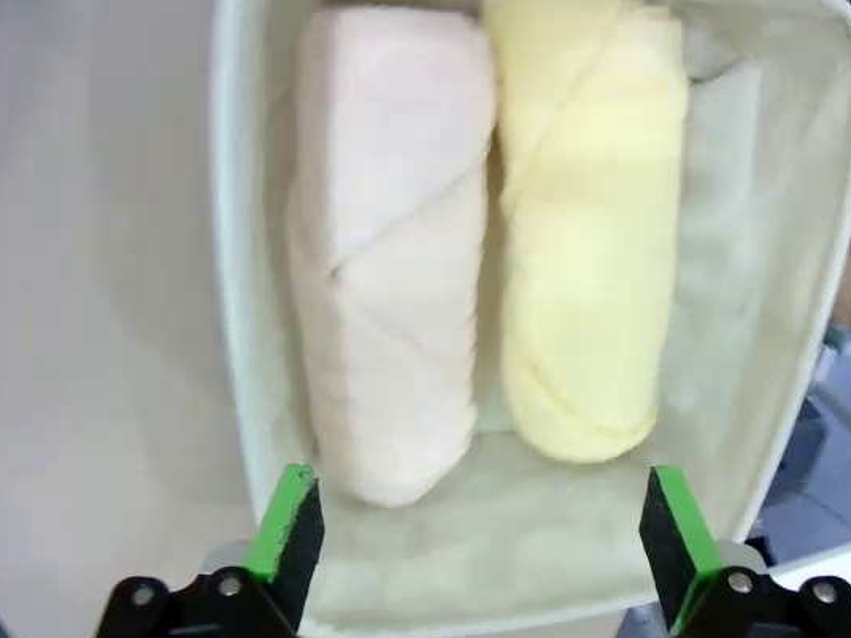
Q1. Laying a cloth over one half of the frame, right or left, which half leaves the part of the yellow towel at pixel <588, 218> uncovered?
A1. left

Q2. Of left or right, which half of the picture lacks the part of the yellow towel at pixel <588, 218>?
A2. left

